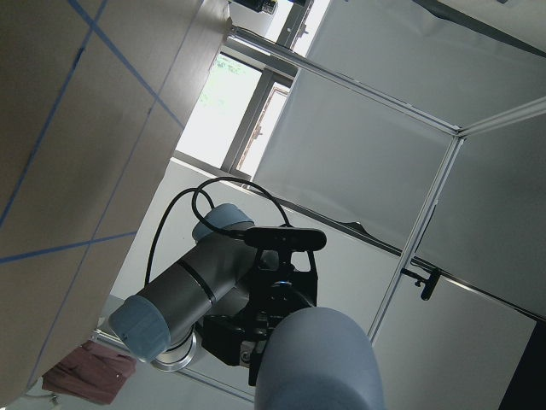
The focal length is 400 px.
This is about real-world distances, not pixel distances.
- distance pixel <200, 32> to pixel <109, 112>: 44.4 centimeters
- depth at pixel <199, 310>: 48.6 centimeters
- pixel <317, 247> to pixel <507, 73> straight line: 305.7 centimeters
